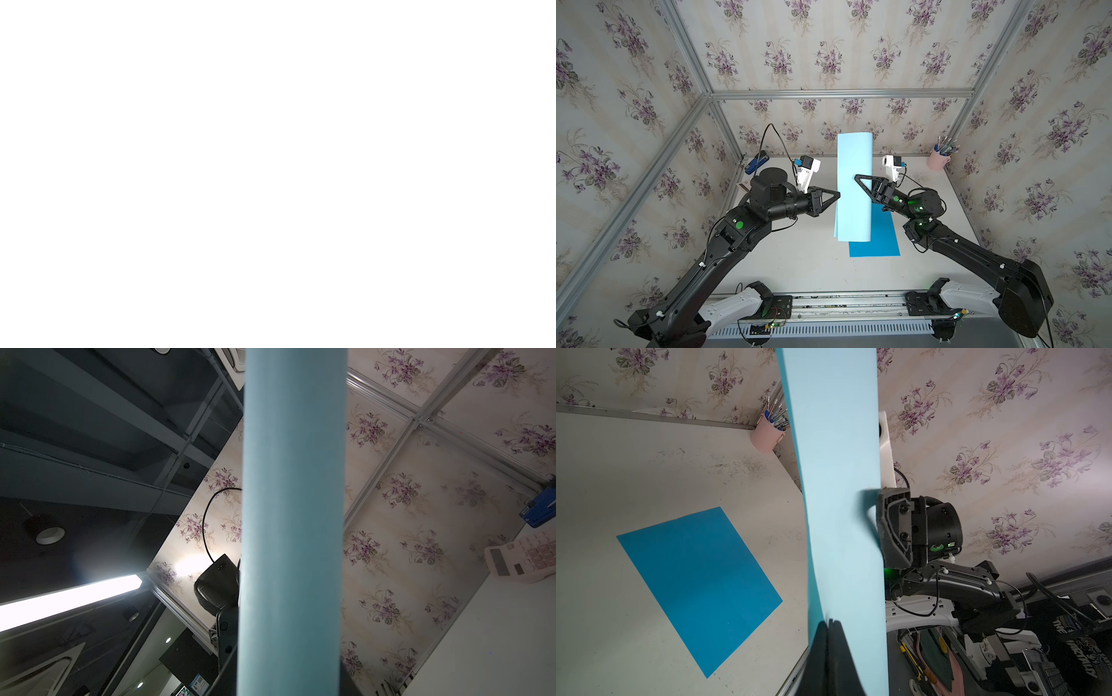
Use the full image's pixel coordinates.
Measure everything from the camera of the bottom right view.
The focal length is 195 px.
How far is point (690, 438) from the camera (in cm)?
58.6
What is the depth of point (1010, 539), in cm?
59.2
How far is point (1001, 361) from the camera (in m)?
0.51
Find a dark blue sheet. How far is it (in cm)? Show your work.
Pixel: (700, 584)
Edges: (668, 521), (744, 640)
Size in pixels = sqrt((744 - 668)^2 + (640 - 521)^2) = 141 px
True size ≈ 29.9 cm
Distance = focal length * true size / size in pixels = 195 * 29.9 / 141 = 41.4 cm
